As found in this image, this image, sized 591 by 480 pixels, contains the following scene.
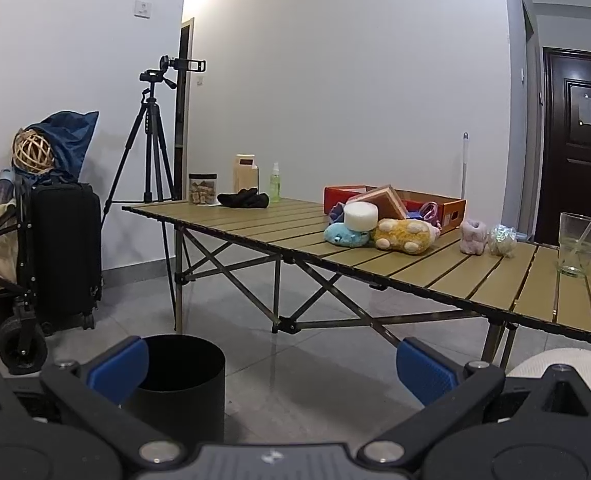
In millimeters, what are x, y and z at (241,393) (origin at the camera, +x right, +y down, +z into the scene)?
(-148, 428, 1001)

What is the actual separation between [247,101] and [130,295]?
1950 mm

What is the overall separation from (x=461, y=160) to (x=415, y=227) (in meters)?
1.53

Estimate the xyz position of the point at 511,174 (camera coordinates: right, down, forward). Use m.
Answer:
(1.226, -0.377, 1.893)

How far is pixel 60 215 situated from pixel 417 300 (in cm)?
158.9

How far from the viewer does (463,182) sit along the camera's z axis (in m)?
1.93

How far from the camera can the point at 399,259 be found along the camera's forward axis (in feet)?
2.00

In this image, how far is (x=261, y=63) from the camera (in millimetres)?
2788

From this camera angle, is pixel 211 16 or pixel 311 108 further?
pixel 211 16

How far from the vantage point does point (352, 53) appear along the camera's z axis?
7.398 feet

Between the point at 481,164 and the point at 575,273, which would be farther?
the point at 481,164

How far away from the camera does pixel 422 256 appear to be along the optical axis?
0.64m

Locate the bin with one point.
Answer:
(183, 385)

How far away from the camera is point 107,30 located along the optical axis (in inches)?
55.93

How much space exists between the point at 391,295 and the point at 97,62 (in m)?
1.79

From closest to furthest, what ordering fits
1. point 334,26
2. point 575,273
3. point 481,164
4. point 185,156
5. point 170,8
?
point 575,273
point 170,8
point 481,164
point 334,26
point 185,156

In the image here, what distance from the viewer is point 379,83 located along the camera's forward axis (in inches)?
85.35

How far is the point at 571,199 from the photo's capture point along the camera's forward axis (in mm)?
3251
